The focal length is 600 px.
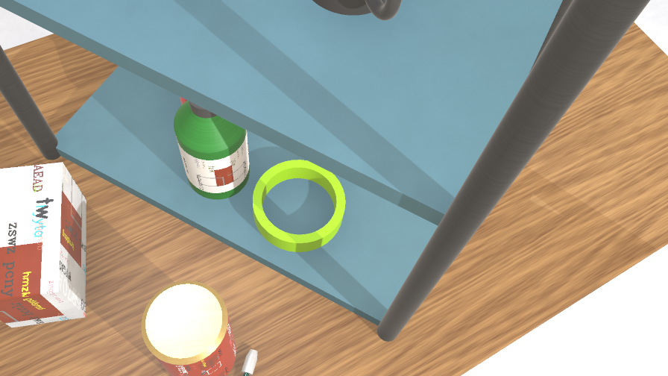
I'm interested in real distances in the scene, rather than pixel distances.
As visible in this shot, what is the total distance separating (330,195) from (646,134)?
1.337ft

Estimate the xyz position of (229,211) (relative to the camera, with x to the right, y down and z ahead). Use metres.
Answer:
(-0.108, 0.024, 0.621)

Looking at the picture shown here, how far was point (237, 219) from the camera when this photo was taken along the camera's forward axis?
2.025ft

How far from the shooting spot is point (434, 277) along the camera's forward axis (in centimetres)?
41.9

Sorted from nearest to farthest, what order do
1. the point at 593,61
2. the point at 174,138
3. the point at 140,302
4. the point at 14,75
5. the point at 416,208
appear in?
1. the point at 593,61
2. the point at 416,208
3. the point at 14,75
4. the point at 140,302
5. the point at 174,138

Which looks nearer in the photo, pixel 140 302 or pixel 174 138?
pixel 140 302

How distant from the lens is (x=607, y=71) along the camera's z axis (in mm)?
778

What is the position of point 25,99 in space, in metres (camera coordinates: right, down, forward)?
(-0.289, -0.083, 0.560)

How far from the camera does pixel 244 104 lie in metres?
0.39

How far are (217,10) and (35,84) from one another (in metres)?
0.38

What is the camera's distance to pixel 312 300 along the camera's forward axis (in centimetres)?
60.3

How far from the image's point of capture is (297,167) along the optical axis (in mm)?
624

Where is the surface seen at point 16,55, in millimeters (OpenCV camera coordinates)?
(-375, -156, 707)

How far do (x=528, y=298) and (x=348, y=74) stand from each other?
0.35 meters

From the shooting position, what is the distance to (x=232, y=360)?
550 mm

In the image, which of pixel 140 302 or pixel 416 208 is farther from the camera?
pixel 140 302

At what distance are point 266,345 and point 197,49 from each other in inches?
11.89

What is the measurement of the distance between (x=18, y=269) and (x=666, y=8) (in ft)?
6.05

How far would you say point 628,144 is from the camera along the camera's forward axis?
72.7 cm

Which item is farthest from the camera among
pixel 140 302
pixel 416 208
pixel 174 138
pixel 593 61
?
pixel 174 138

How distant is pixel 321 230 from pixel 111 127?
262mm

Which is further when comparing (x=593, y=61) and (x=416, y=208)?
(x=416, y=208)

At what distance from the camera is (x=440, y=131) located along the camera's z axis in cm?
39.1
